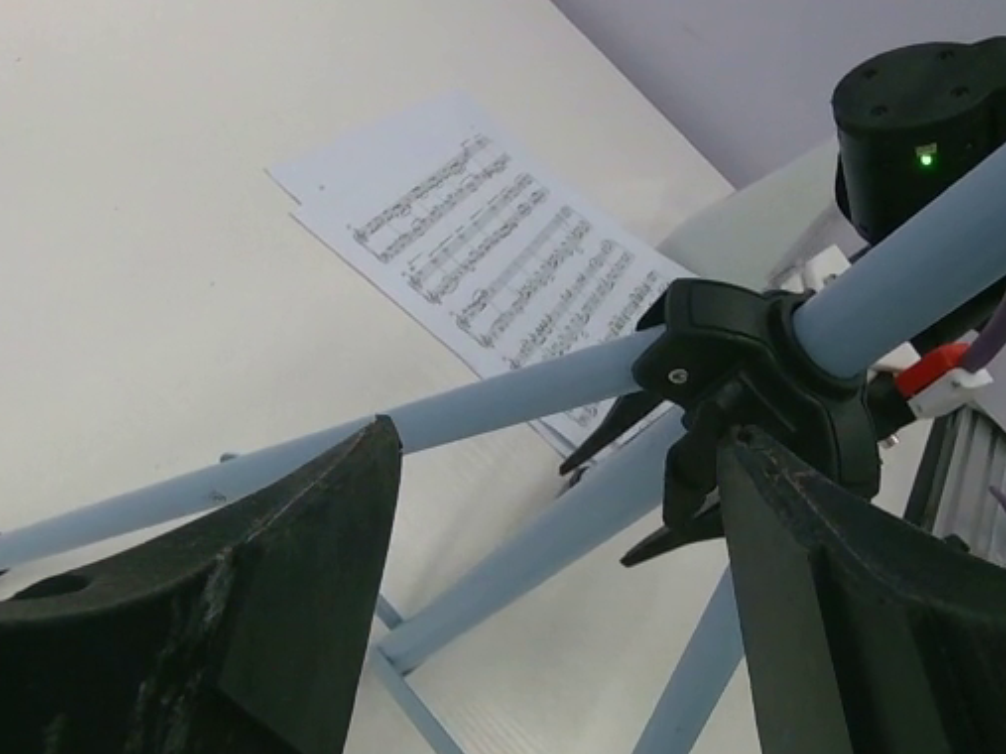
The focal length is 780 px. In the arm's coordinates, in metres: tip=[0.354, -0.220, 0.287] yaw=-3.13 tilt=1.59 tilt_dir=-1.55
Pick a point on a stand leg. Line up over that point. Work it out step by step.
Stand leg: at (715, 649)
Where the gripper would land: (254, 751)
Error right in the image ≈ 0.068 m
Error up in the image ≈ -0.014 m (as if seen from straight overhead; perspective puts the point's pixel above the landing spot)
Image right, in the arm's axes = (cos(yaw), sin(yaw)) = (cos(-3.13), sin(-3.13)) = (-1.000, -0.012)
Image up, in the arm's axes = (-sin(yaw), cos(yaw)) = (0.012, -1.000)
Move = error right × image right + error up × image up = 0.068 × (-1.000, -0.012) + (-0.014) × (0.012, -1.000) = (-0.068, 0.013) m
Target = tip + move = (0.354, -0.220) + (-0.068, 0.013) = (0.286, -0.207) m
Distance to move = √((-0.068)² + 0.013²) = 0.069 m
Already lined up (within 0.02 m)? 0.069 ≥ 0.02, so no
